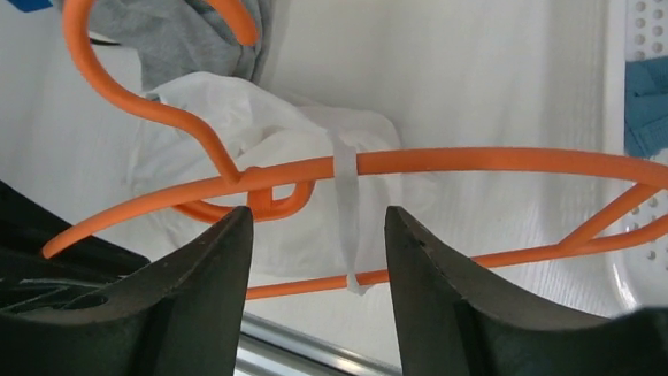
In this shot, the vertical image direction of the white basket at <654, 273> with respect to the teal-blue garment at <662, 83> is down.
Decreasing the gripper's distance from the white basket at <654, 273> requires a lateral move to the right.
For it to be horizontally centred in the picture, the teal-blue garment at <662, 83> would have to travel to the left.
